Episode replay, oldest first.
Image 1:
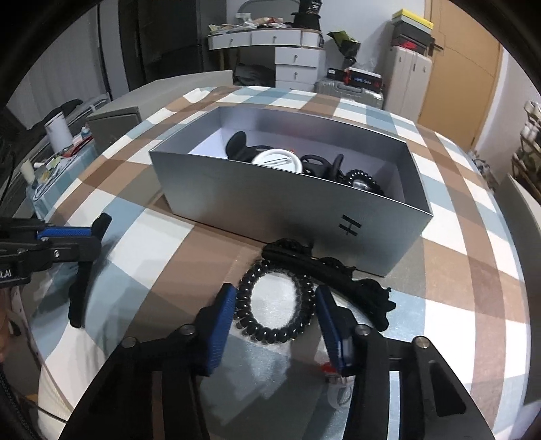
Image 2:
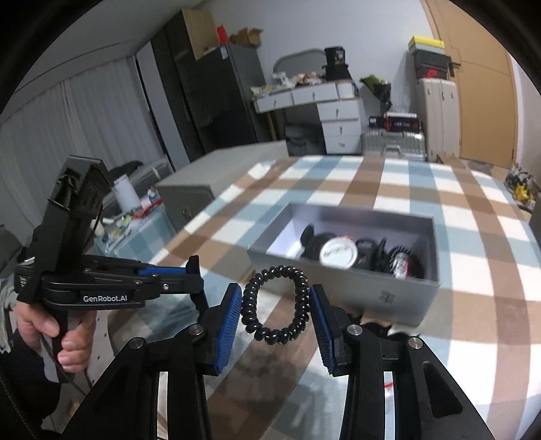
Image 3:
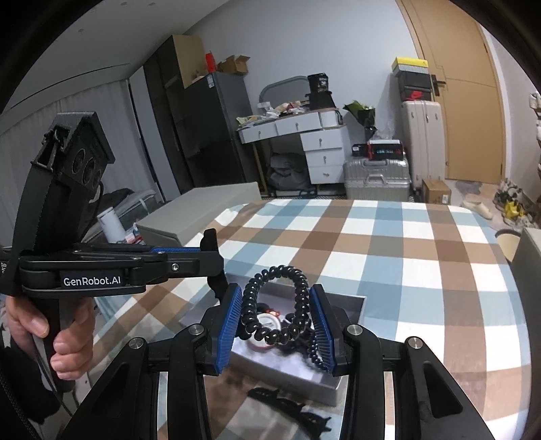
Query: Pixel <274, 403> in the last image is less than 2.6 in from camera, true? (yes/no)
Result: No
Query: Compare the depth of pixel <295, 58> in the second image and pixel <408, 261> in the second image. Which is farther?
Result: Pixel <295, 58> in the second image is the more distant one.
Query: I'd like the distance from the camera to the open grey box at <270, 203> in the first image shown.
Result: It's roughly 4.7 in from the lens.
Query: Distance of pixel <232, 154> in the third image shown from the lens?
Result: Depth: 77.3 in.
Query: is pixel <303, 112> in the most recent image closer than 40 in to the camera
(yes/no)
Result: No
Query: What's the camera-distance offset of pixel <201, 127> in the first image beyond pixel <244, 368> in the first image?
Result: 2.5 in behind.
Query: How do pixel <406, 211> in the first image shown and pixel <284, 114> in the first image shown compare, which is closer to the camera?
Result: Pixel <406, 211> in the first image shown sits closer.
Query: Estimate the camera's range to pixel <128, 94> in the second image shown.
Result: Estimated at 81.2 in.
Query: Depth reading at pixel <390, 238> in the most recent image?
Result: 13.7 in.
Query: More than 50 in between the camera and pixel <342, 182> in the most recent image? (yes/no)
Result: Yes
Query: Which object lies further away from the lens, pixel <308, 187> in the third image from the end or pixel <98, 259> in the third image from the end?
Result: That would be pixel <98, 259> in the third image from the end.
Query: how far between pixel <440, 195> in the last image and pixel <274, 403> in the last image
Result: About 56.0 in apart.
